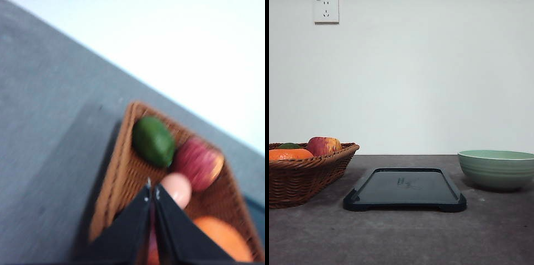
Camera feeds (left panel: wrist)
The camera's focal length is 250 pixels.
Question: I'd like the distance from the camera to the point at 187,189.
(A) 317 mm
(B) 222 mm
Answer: A

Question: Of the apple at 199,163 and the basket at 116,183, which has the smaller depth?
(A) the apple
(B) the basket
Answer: B

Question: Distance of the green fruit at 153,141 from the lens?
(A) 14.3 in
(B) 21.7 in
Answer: A

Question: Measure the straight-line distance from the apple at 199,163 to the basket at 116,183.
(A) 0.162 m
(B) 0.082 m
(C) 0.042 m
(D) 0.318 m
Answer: A

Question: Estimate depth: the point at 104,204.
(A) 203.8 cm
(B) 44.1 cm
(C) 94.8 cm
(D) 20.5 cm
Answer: D

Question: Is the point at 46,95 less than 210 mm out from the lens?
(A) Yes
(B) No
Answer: B

